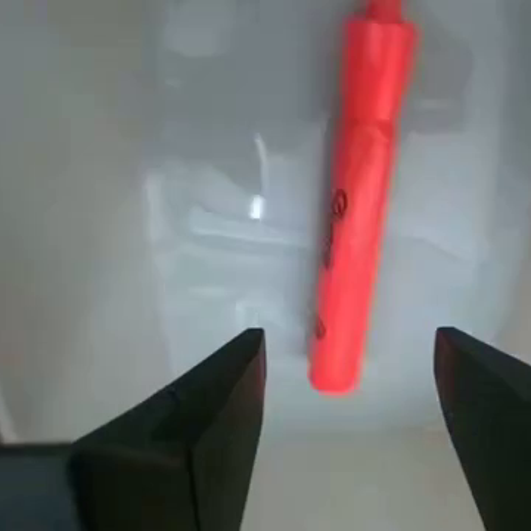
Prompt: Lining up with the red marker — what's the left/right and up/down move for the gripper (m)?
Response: right by 0.007 meters / up by 0.070 meters

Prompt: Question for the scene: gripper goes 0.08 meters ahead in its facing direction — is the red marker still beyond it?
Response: no

